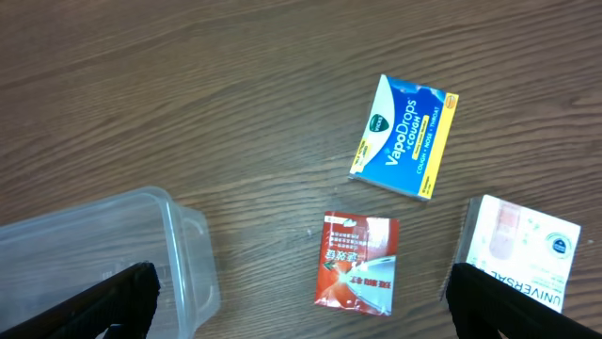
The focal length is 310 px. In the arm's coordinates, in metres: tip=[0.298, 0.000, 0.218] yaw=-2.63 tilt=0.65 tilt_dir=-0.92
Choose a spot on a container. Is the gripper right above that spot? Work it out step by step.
Container: pixel (68, 248)
Where the gripper would land: (319, 250)
Offset right in the image ~ -0.292 m
Offset up in the image ~ -0.006 m
Image right, in the arm's axes = (cos(yaw), sin(yaw)) = (cos(-2.63), sin(-2.63)) = (-0.872, -0.490)
Image up, in the arm's axes = (-sin(yaw), cos(yaw)) = (0.490, -0.872)
Move = offset right * image right + offset up * image up = -0.292 * (-0.872, -0.490) + (-0.006) * (0.490, -0.872) = (0.252, 0.148) m
Target = tip + move = (0.298, 0.000) + (0.252, 0.148) = (0.550, 0.148) m
Distance to move = sqrt(0.252**2 + 0.148**2) = 0.292 m
Lined up (within 0.02 m)? 0.292 >= 0.02, so no
